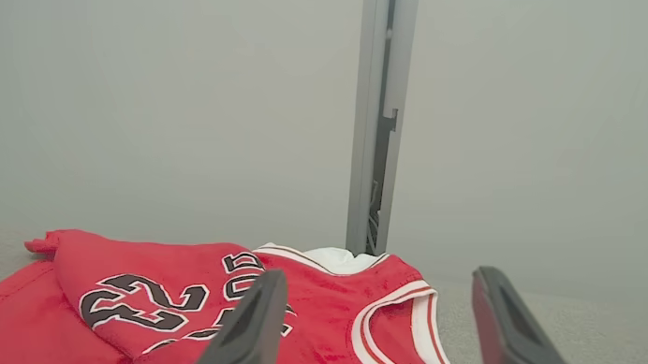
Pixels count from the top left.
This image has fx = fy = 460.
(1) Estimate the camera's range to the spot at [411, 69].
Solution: Roughly 703 millimetres.
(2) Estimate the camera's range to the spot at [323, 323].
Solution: Roughly 357 millimetres.
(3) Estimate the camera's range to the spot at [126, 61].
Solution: Roughly 804 millimetres.
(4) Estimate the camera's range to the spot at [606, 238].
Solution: Roughly 687 millimetres.
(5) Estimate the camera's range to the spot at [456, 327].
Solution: Roughly 377 millimetres.
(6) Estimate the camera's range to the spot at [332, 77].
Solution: Roughly 729 millimetres.
